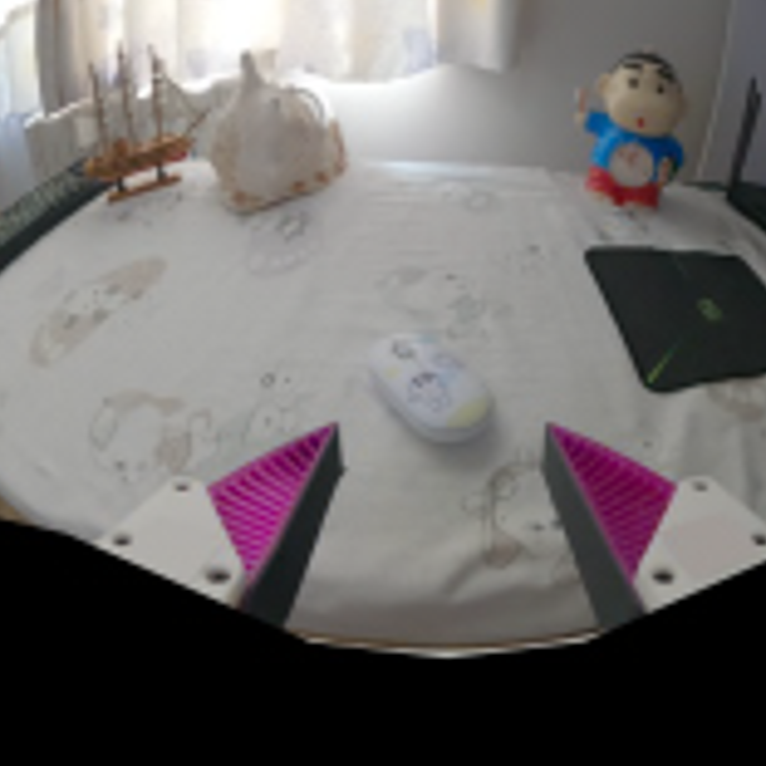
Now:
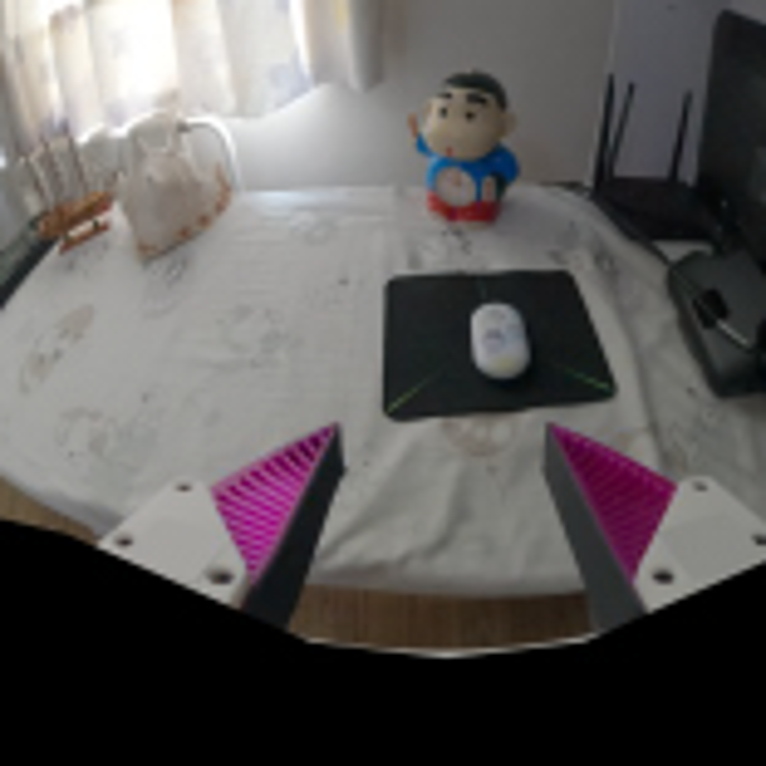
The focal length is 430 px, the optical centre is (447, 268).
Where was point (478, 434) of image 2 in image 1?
[742, 399]
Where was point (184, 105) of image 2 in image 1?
[279, 66]
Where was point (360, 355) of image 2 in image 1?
[590, 324]
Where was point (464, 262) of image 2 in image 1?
[649, 240]
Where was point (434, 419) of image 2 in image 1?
[697, 388]
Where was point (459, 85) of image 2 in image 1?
[645, 60]
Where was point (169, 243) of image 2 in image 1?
[277, 196]
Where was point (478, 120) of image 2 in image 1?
[666, 96]
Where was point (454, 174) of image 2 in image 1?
[631, 151]
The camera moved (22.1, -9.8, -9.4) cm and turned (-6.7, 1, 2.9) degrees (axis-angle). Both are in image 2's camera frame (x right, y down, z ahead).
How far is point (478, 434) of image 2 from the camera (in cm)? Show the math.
In image 1: (742, 399)
Lens distortion: too large to triangulate
Depth by eye ~ 40.2 cm
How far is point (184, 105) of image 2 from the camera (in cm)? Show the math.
In image 1: (279, 66)
Lens distortion: too large to triangulate
Depth by eye ~ 76.6 cm
